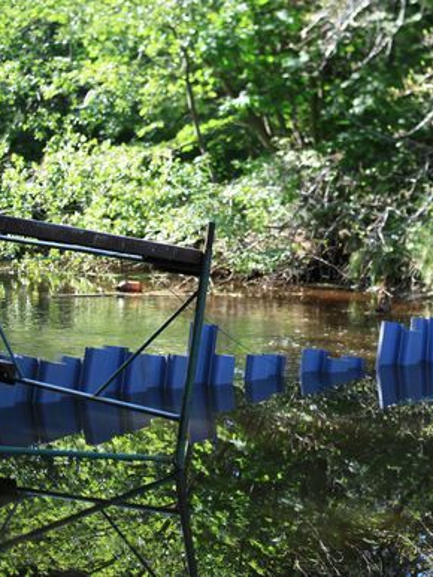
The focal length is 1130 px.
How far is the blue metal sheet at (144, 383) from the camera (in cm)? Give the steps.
Edges: (146, 353), (146, 405)
Physical size ~ 32.2 cm
Size in pixels = 405 - 353 = 52 px
Distance = focal length * physical size / size in pixels = 1130 * 32.2 / 52 = 699.7 cm
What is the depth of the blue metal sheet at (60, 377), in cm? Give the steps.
Edges: (60, 358), (60, 401)
Physical size ~ 24.8 cm
Size in pixels = 401 - 358 = 43 px
Distance = focal length * physical size / size in pixels = 1130 * 24.8 / 43 = 651.7 cm
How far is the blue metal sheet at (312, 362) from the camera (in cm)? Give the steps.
Edges: (300, 360), (325, 360)
Physical size ~ 18.0 cm
Size in pixels = 325 - 300 = 25 px
Distance = focal length * physical size / size in pixels = 1130 * 18.0 / 25 = 813.6 cm
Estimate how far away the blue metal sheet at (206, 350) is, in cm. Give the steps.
Edges: (211, 323), (202, 385)
Physical size ~ 40.6 cm
Size in pixels = sqrt((211 - 202)**2 + (385 - 323)**2) = 63 px
Distance = focal length * physical size / size in pixels = 1130 * 40.6 / 63 = 728.2 cm
